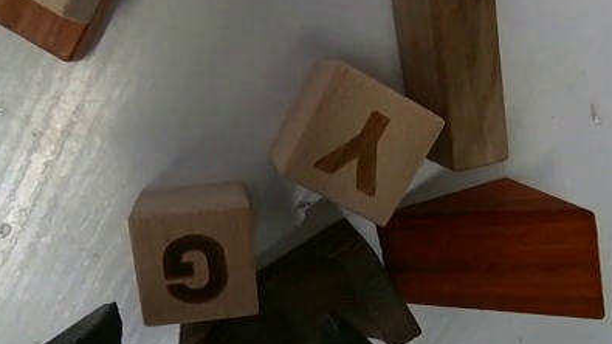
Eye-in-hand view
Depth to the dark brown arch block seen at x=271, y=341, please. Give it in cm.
17.3 cm
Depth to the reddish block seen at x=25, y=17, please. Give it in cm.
14.5 cm
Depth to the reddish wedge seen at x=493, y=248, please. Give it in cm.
16.0 cm
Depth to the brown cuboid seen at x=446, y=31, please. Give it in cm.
13.8 cm
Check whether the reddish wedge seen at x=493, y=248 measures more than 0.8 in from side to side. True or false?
True
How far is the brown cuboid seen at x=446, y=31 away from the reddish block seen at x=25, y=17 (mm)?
100 mm
